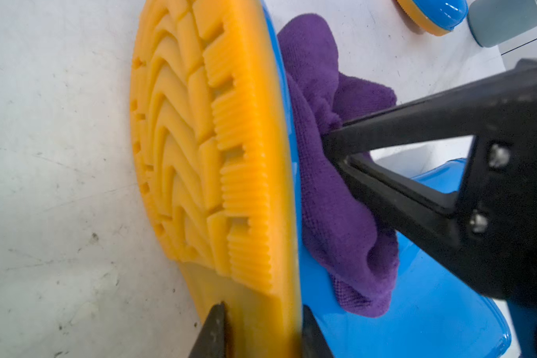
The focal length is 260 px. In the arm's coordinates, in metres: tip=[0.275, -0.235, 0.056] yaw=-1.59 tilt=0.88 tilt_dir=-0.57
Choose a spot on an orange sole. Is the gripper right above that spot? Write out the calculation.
Orange sole: pixel (204, 135)
Going straight down, the gripper lands at: (204, 295)
Offset right in the image: about -0.030 m
Offset up in the image: about 0.050 m
Image right, in the arm's axes = (cos(yaw), sin(yaw)) = (cos(-1.59), sin(-1.59)) = (-0.019, -1.000)
Image up, in the arm's axes = (-sin(yaw), cos(yaw)) = (1.000, -0.019)
Move = offset right * image right + offset up * image up = -0.030 * (-0.019, -1.000) + 0.050 * (1.000, -0.019) = (0.051, 0.029) m
Goal = tip + move = (0.275, -0.235) + (0.051, 0.029) = (0.326, -0.206) m
Distance to move = sqrt(0.051^2 + 0.029^2) = 0.059 m
Lined up (within 0.02 m)? 0.059 >= 0.02, so no
